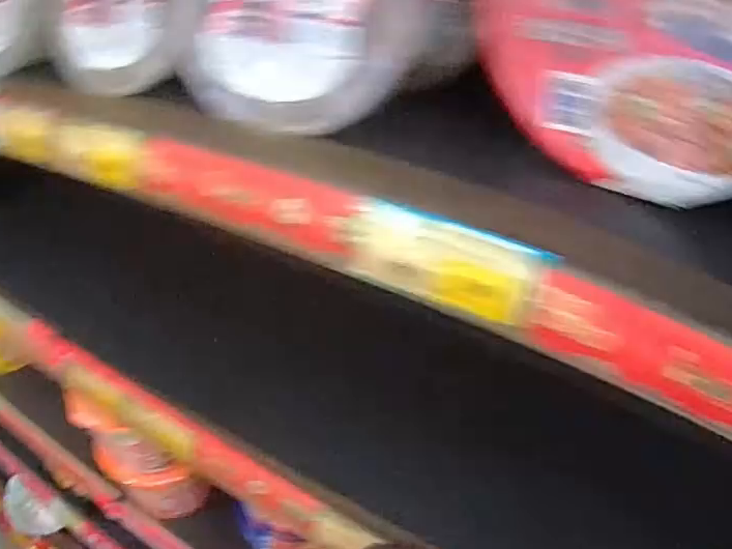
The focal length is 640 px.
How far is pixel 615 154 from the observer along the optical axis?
325mm

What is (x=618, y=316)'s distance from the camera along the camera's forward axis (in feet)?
0.84

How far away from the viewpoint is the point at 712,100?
0.29 m

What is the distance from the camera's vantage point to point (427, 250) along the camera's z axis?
0.30 metres

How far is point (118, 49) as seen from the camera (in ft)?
1.27

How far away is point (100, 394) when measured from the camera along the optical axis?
1.876ft

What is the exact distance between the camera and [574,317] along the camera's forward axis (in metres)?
0.27

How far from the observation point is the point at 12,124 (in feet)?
1.37

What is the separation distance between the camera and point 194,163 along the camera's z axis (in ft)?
1.14
